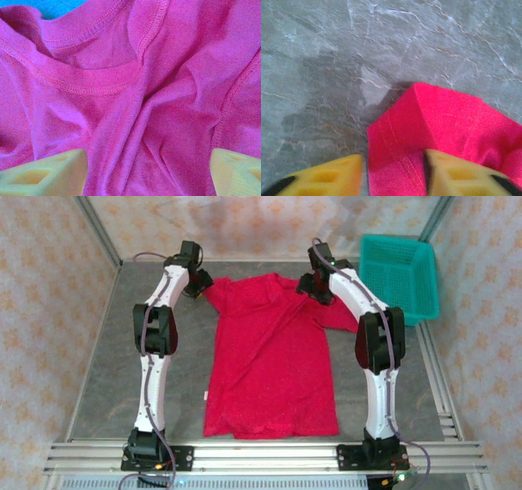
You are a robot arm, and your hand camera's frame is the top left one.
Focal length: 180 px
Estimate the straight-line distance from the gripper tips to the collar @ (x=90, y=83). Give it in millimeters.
114 mm
